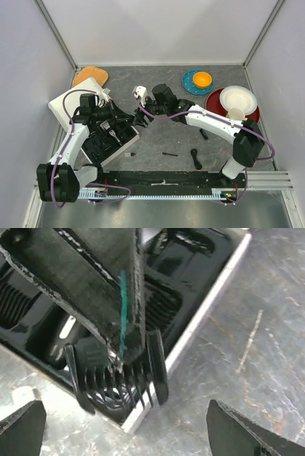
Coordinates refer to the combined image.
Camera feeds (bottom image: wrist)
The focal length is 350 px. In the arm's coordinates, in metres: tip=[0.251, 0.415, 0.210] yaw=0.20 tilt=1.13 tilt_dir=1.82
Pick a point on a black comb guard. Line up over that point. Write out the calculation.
Black comb guard: at (115, 381)
Where the gripper would land: (149, 436)
Gap right in the image ≈ -0.007 m
Gap up in the image ≈ 0.017 m
Image right, in the arm's axes = (cos(yaw), sin(yaw)) = (cos(0.20), sin(0.20)) = (0.980, 0.199)
Image up, in the arm's axes = (-sin(yaw), cos(yaw)) = (-0.199, 0.980)
Move = gap right × image right + gap up × image up = -0.007 × (0.980, 0.199) + 0.017 × (-0.199, 0.980) = (-0.010, 0.015) m
Goal = tip + move = (0.251, 0.415) + (-0.010, 0.015) = (0.241, 0.430) m
Distance to move = √((-0.010)² + 0.015²) = 0.018 m
Already lined up (within 0.02 m)? 0.018 < 0.02, so yes
